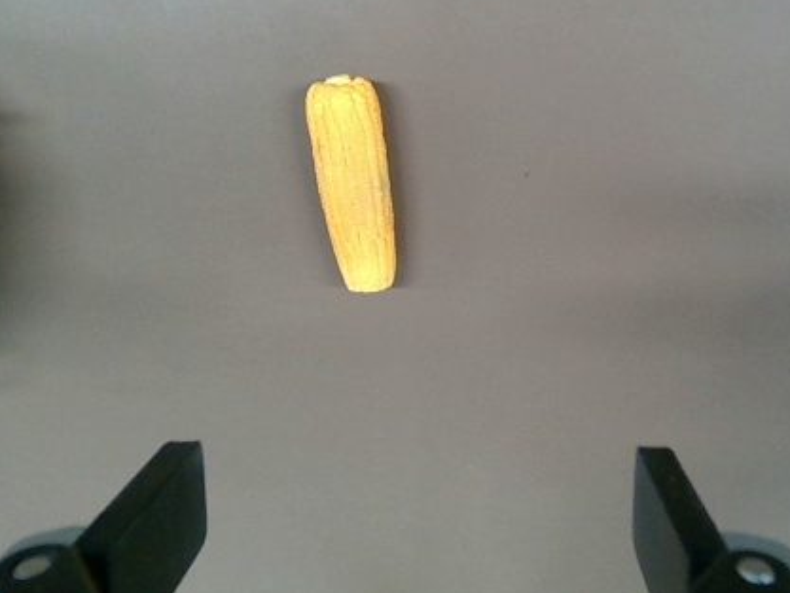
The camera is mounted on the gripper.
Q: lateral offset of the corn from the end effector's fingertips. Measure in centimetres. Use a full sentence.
The left/right gap between the gripper fingers and the corn measures 6.8 cm left.

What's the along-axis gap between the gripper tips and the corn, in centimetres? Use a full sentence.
In the pointing direction, the distance still to close between the jaws and the corn is 34.1 cm.

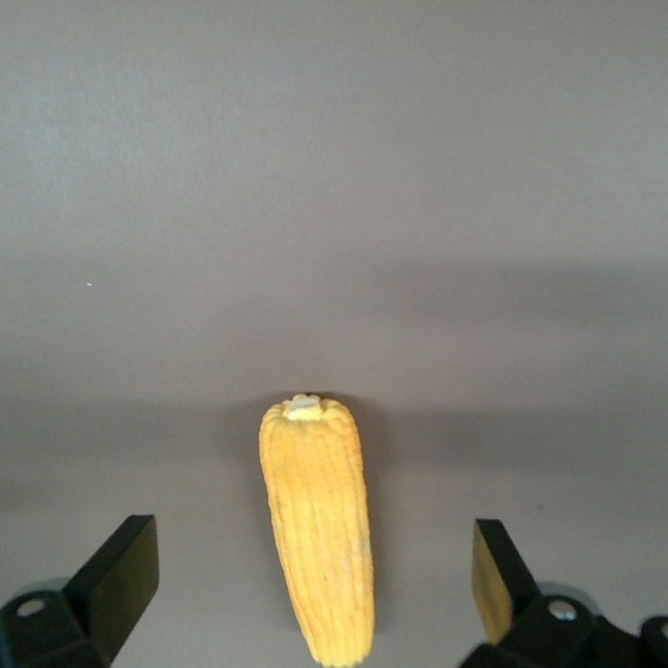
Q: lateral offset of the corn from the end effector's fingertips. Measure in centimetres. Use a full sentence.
The left/right gap between the gripper fingers and the corn measures 0.6 cm left.

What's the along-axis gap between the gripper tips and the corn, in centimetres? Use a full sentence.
In the pointing direction, the distance still to close between the jaws and the corn is 9.4 cm.

